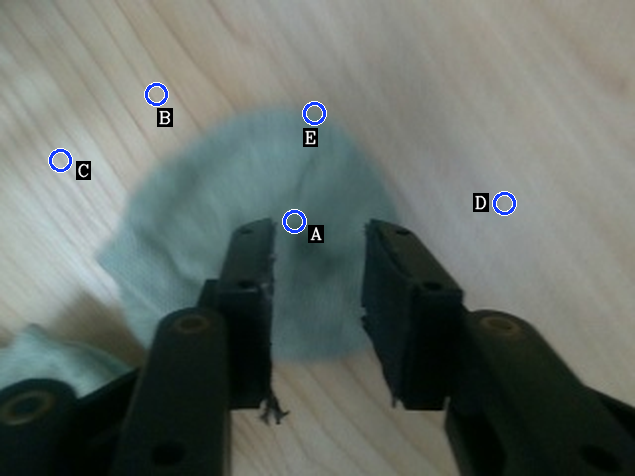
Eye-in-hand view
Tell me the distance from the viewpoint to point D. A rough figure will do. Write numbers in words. seventeen centimetres
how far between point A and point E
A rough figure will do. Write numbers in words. four centimetres
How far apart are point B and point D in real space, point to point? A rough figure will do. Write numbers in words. thirteen centimetres
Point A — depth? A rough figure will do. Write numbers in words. fourteen centimetres
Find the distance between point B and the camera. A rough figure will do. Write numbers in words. fourteen centimetres
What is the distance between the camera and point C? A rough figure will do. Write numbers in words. fourteen centimetres
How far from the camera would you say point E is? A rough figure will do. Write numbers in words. fifteen centimetres
